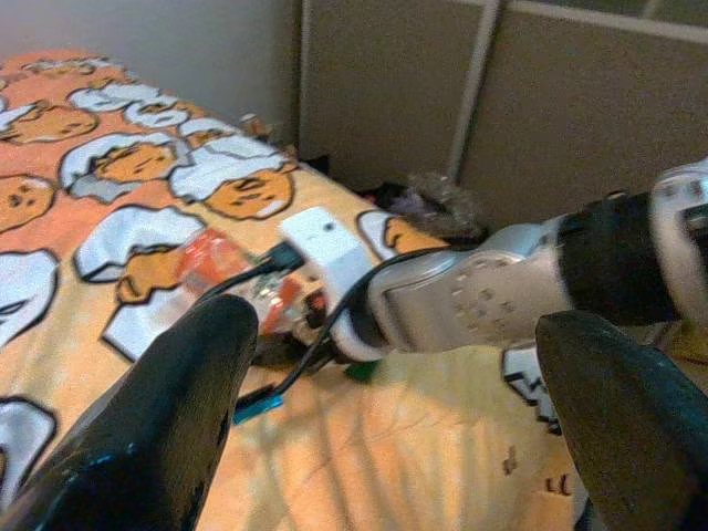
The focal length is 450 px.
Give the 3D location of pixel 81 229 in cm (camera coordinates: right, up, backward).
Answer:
(-27.9, 4.0, -45.6)

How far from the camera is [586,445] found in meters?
0.082

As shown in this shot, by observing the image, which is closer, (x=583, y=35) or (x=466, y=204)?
(x=583, y=35)

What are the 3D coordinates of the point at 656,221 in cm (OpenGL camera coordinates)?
(11.2, 1.7, -16.7)

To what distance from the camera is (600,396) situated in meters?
0.077

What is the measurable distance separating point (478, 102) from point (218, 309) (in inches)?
44.21

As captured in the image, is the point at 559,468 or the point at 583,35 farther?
the point at 583,35

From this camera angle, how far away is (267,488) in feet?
0.899

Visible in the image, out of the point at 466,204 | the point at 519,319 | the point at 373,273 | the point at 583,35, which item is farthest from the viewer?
the point at 466,204

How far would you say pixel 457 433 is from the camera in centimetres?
34.2

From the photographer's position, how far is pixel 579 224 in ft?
0.635

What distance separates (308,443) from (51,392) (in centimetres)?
17.7

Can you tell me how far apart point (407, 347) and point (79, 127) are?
651 mm

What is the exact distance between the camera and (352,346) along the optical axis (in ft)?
0.941

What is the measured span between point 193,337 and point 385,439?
0.896 ft

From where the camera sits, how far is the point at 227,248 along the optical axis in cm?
33.3

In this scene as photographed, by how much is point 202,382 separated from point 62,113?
81.5cm

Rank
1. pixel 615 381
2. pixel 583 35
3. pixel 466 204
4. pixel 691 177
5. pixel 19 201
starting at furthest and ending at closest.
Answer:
pixel 466 204, pixel 583 35, pixel 19 201, pixel 691 177, pixel 615 381

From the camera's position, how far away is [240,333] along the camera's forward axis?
0.091 metres

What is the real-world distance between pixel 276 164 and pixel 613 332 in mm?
585

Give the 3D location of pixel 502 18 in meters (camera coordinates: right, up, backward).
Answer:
(0.319, 0.545, -0.972)

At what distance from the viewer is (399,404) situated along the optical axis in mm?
342

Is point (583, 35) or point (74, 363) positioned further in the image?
point (583, 35)
